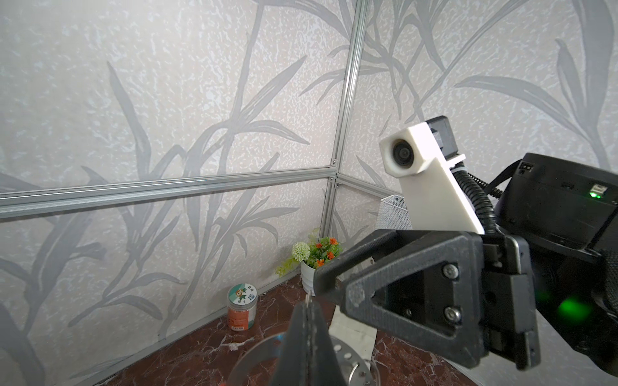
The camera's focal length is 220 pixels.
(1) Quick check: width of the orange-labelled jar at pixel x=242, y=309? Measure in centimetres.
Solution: 7.6
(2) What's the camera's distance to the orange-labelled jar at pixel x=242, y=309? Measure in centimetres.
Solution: 57.8
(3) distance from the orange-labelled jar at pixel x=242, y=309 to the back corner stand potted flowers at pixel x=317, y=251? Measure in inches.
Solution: 11.2
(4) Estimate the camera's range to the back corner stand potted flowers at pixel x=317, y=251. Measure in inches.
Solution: 29.2
